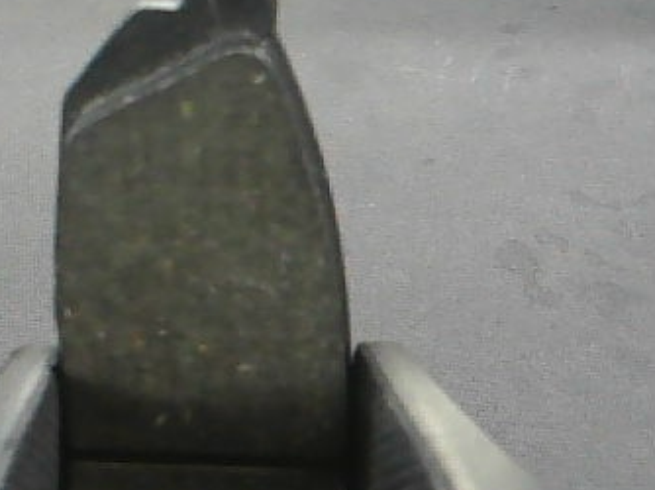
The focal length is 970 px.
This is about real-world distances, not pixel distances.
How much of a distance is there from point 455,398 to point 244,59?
1.098 ft

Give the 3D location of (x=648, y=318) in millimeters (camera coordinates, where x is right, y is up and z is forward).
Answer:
(142, -32, 463)

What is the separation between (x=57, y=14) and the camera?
664 millimetres

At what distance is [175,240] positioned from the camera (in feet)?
0.385

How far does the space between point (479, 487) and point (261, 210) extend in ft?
0.142

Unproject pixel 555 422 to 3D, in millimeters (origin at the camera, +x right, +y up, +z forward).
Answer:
(92, -72, 421)

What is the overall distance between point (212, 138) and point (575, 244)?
0.407m

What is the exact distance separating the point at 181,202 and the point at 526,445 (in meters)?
0.322

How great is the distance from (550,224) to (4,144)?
0.309 metres

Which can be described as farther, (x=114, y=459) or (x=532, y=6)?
(x=532, y=6)

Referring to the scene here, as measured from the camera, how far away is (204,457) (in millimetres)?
123

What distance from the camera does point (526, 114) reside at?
0.577 m

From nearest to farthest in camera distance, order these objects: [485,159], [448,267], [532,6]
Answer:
[448,267] < [485,159] < [532,6]

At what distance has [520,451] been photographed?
410 mm

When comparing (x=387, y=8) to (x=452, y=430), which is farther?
(x=387, y=8)

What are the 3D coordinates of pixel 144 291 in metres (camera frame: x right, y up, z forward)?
(-0.022, -0.006, 0.118)

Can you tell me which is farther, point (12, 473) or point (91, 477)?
point (91, 477)

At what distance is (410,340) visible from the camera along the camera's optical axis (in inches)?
17.74

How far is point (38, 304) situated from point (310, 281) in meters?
0.370

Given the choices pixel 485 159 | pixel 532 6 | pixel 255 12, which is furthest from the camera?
pixel 532 6

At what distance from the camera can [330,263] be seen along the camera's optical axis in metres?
0.119

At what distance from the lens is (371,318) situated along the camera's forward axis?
0.459 meters

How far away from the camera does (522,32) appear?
644mm
